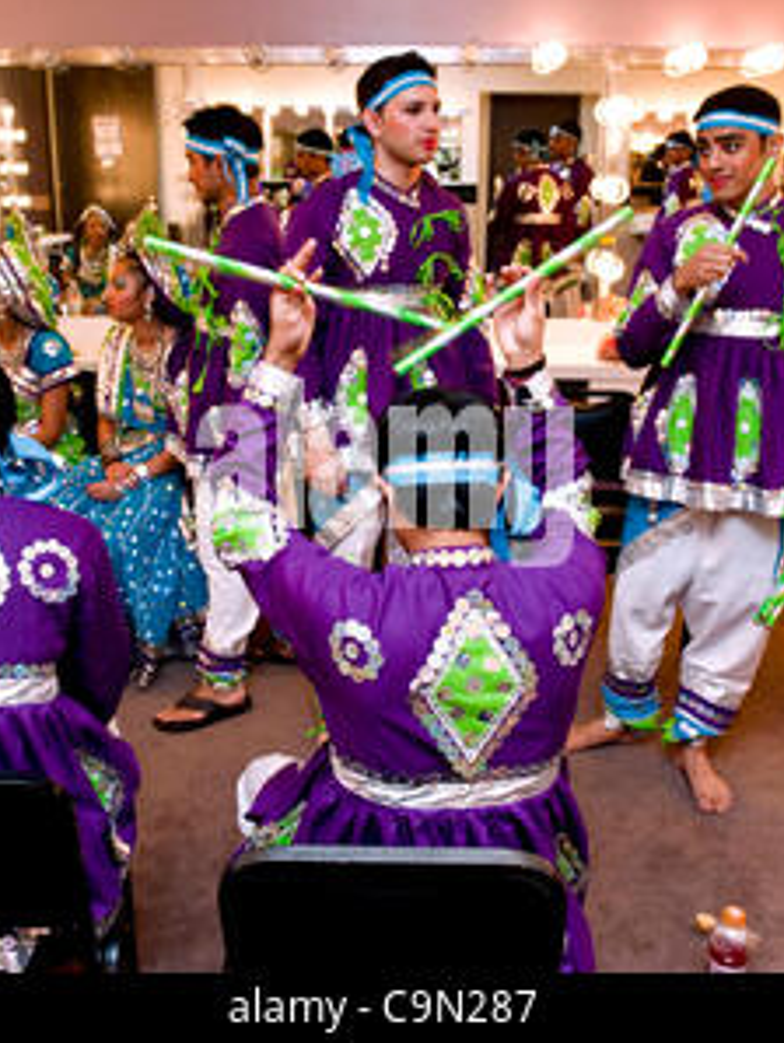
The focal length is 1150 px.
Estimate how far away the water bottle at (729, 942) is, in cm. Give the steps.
Opposite edges: (731, 904), (728, 972)
Actual span: about 12.5 cm
Span in pixels = sqrt((731 - 728)^2 + (972 - 904)^2) = 68 px
Distance = focal length * actual span / span in pixels = 1150 * 12.5 / 68 = 211.4 cm
